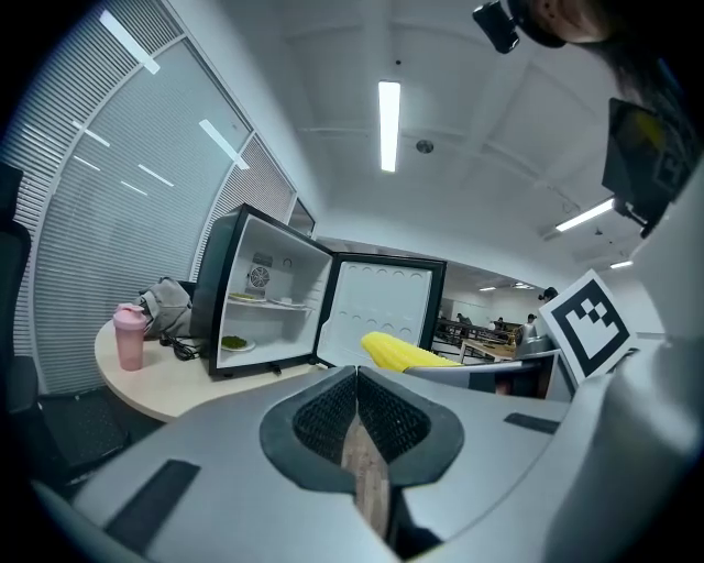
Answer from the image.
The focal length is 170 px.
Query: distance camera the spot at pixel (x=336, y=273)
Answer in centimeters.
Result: Looks like 64 cm.
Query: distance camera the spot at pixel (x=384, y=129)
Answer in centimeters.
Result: Looks like 137 cm.
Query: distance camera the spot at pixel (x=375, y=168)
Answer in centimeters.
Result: Looks like 285 cm.
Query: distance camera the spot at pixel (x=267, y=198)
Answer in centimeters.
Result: Looks like 173 cm.
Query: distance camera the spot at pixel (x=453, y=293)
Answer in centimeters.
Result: Looks like 404 cm.
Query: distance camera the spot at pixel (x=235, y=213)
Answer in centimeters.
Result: Looks like 37 cm.
